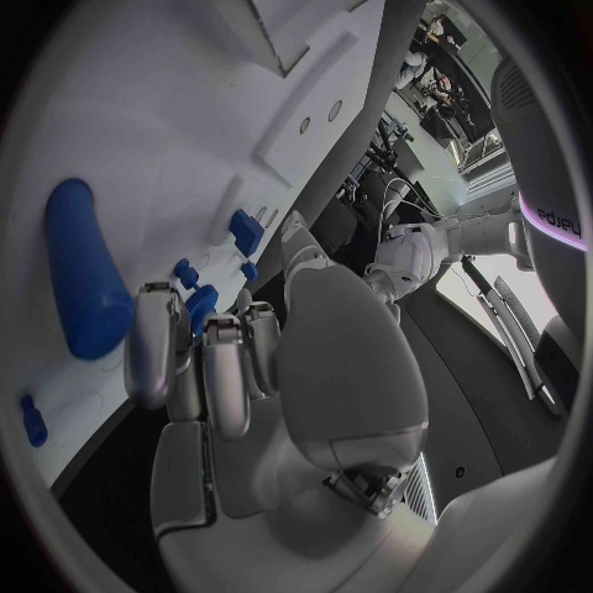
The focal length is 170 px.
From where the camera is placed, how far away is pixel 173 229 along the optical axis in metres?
0.081

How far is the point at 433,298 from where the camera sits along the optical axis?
1.903m

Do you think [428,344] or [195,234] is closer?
[195,234]

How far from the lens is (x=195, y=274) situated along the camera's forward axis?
0.112 metres

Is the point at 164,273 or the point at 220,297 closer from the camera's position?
the point at 164,273

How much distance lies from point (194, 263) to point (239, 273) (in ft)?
0.417

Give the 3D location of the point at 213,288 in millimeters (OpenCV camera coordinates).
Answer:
(-92, -7, 182)

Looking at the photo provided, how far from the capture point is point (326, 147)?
0.192m

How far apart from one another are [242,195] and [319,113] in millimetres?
93

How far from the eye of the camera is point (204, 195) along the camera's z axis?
88 mm

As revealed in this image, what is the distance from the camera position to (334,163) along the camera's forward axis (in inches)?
12.52

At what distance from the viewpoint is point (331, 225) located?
1.276 m

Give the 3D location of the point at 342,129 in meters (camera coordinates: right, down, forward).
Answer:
(0.071, -0.187, 0.182)

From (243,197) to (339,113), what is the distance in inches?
5.42

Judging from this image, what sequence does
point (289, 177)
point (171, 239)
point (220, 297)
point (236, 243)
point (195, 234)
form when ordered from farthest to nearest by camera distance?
point (220, 297), point (289, 177), point (236, 243), point (195, 234), point (171, 239)

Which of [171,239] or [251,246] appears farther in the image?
[251,246]

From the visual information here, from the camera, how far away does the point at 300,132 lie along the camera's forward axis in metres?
0.118

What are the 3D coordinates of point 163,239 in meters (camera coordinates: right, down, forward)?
(-0.074, -0.027, 0.077)

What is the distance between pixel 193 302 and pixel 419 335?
8.063 ft

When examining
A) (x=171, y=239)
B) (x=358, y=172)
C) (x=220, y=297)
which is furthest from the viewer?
(x=358, y=172)

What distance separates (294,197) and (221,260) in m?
0.138

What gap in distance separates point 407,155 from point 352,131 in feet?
4.546

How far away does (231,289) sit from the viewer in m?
0.274
